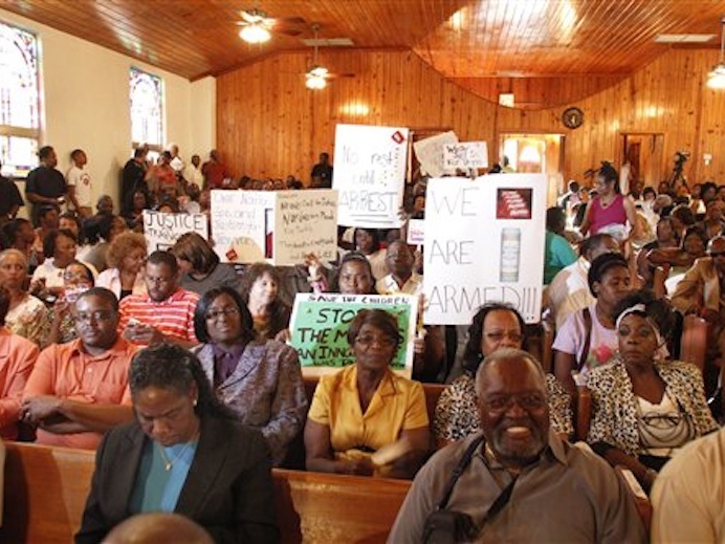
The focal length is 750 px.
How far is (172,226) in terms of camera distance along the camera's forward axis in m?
5.89

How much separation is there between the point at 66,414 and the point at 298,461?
3.25 ft

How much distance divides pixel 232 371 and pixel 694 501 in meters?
1.95

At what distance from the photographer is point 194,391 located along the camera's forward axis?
2294 millimetres

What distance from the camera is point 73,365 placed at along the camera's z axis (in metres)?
3.15

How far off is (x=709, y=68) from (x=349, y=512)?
1564cm

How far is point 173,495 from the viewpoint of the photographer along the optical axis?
225cm

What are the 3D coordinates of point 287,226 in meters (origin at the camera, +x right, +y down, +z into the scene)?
(-0.51, -0.31, 5.09)

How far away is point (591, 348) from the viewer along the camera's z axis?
3627 millimetres

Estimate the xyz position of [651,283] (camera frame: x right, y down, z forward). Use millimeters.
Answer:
(2275, 91, 5892)

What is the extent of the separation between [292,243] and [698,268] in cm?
283

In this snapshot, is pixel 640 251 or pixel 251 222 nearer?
pixel 251 222

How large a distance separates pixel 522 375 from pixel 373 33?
496 inches

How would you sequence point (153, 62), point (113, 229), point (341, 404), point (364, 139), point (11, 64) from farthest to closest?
1. point (153, 62)
2. point (11, 64)
3. point (113, 229)
4. point (364, 139)
5. point (341, 404)

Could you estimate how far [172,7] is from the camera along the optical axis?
10.3m

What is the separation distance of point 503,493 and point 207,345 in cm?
176

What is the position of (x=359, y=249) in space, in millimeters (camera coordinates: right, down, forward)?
(-21, -177, 6008)

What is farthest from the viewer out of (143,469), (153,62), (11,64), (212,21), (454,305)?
(153,62)

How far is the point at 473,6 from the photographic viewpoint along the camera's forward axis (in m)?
10.9

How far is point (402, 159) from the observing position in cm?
529

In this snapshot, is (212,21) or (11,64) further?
(212,21)

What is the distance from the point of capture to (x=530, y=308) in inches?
158
